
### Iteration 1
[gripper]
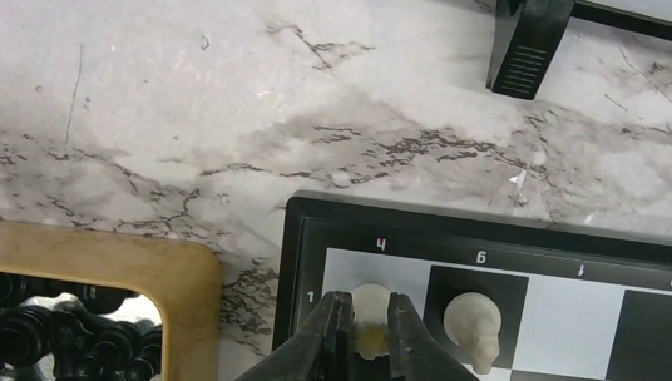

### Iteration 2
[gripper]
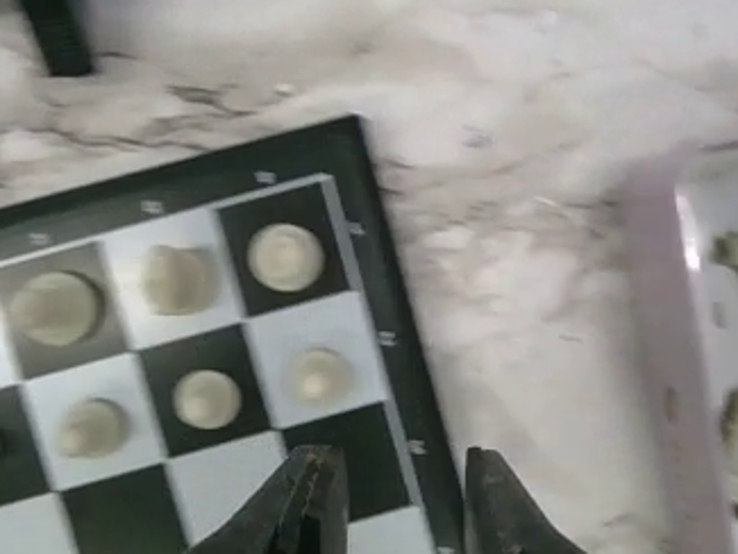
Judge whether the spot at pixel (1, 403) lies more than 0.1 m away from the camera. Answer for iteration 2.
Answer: yes
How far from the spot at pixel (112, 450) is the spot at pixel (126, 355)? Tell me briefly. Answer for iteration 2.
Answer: roughly 0.027 m
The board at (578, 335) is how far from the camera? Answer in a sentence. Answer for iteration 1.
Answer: The depth is 0.167 m.
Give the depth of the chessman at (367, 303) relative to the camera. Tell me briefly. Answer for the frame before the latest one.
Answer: About 0.164 m.
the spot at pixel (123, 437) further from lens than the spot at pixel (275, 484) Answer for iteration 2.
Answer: yes
